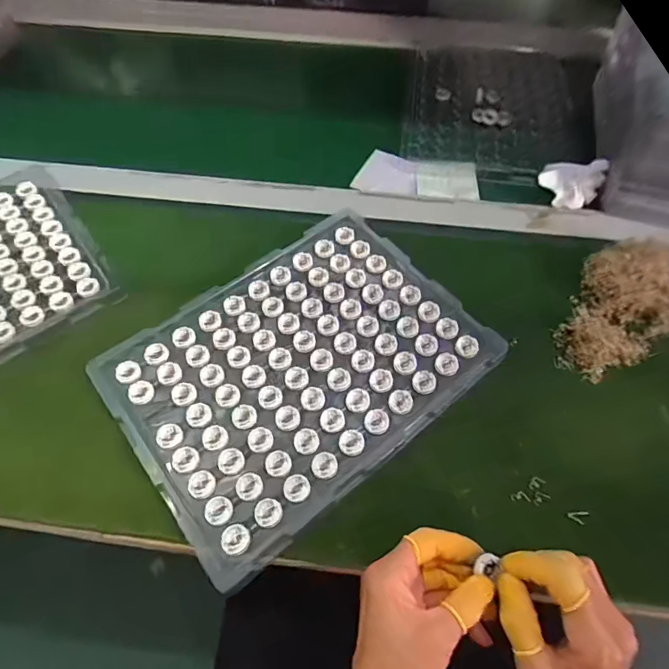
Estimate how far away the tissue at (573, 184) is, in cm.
57.0
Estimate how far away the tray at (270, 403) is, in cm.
44.9
